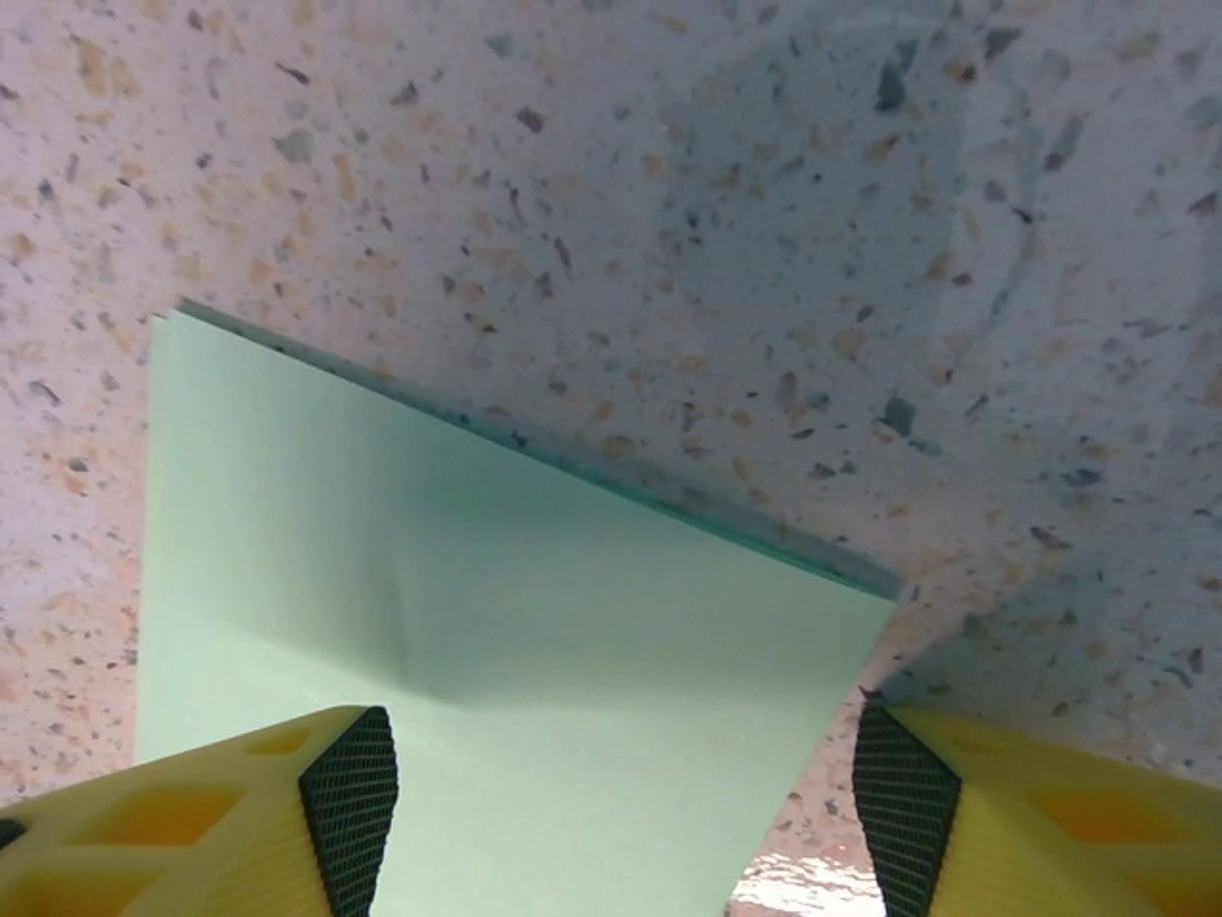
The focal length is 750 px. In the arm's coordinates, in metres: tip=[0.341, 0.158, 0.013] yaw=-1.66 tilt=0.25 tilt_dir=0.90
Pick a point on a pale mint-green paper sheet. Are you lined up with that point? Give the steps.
Pale mint-green paper sheet: pixel (613, 682)
Where the gripper would land: (633, 714)
Offset right in the image ≈ -0.002 m
Offset up in the image ≈ 0.005 m
Image right, in the arm's axes = (cos(yaw), sin(yaw)) = (cos(-1.66), sin(-1.66)) = (-0.089, -0.996)
Image up, in the arm's axes = (-sin(yaw), cos(yaw)) = (0.996, -0.089)
Move = offset right × image right + offset up × image up = -0.002 × (-0.089, -0.996) + 0.005 × (0.996, -0.089) = (0.005, 0.002) m
Goal = tip + move = (0.341, 0.158) + (0.005, 0.002) = (0.346, 0.160) m
Length of the move = √(0.005² + 0.002²) = 0.005 m
Lined up (within 0.02 m)? 0.005 < 0.02, so yes
